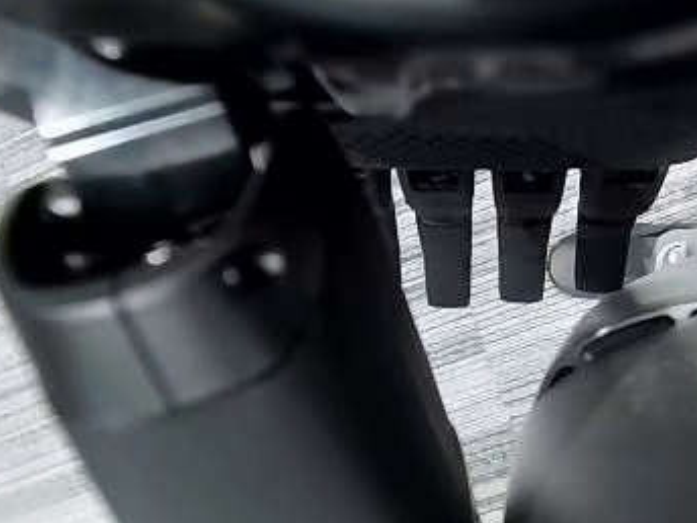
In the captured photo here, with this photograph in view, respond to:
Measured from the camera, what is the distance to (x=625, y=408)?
0.08 m

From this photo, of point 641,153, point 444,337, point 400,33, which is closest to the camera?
point 400,33

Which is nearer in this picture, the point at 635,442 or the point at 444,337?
the point at 635,442

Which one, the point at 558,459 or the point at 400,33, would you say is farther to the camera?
the point at 558,459

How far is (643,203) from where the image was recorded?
0.450ft

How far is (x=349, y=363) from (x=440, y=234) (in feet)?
0.33

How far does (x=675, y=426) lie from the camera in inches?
2.79

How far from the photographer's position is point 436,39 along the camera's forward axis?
0.172ft

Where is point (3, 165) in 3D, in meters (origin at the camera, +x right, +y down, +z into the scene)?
(-0.442, -0.121, 0.905)

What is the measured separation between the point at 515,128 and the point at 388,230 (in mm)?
80

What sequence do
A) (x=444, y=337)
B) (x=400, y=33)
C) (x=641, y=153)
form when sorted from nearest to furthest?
(x=400, y=33), (x=641, y=153), (x=444, y=337)

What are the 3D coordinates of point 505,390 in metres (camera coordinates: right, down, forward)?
(0.179, 0.147, 0.673)

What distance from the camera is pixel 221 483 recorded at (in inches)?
2.46

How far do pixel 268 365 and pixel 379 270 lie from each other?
0.057 feet

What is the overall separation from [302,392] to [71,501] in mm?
951

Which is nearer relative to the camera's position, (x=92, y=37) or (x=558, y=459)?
(x=92, y=37)

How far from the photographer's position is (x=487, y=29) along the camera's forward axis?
5.1 cm

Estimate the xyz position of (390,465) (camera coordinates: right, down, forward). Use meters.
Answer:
(0.005, 0.023, 0.067)

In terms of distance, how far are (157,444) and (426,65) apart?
4.3 cm

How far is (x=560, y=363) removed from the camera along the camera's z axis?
0.14 metres

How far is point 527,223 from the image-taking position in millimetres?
156

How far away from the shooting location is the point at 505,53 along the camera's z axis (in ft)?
0.17
